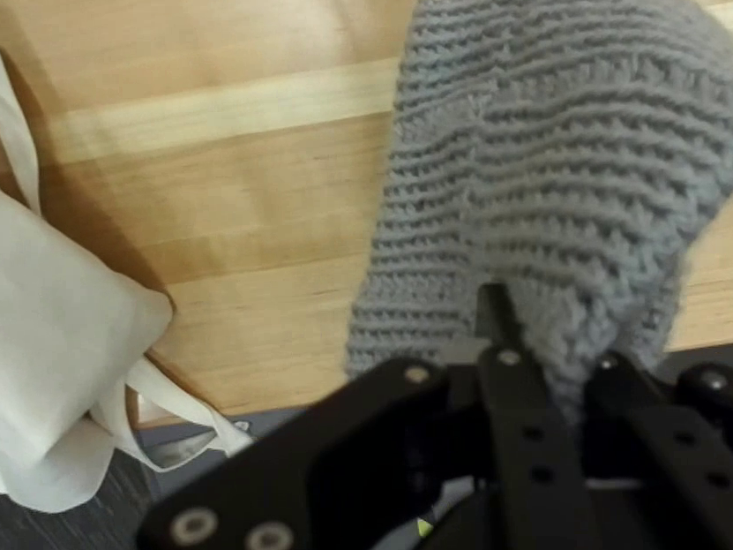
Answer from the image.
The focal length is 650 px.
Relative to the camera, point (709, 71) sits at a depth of 5.4 inches.
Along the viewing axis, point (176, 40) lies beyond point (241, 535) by 9.6 inches.
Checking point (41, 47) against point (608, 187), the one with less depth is point (608, 187).
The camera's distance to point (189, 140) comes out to 13.8 inches.
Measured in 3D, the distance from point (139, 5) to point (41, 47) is 2.2 inches.
